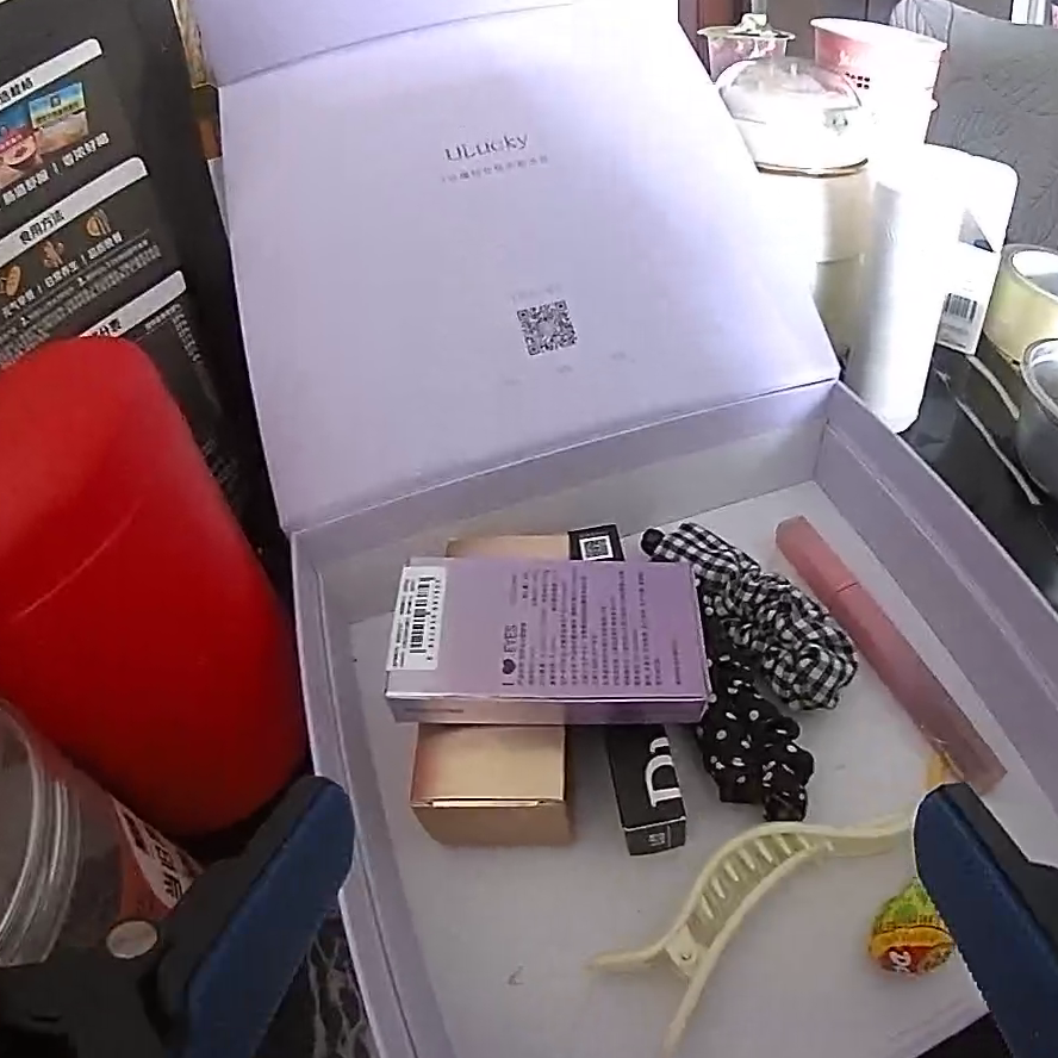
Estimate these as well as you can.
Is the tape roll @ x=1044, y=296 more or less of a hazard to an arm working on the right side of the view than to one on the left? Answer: more
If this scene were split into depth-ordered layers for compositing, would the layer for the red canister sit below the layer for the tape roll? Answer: no
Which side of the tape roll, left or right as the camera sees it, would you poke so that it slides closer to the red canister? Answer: right
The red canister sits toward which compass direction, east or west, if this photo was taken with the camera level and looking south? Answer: east
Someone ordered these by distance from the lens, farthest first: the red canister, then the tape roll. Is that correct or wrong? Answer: wrong
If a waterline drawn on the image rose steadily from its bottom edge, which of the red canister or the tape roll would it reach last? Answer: the tape roll
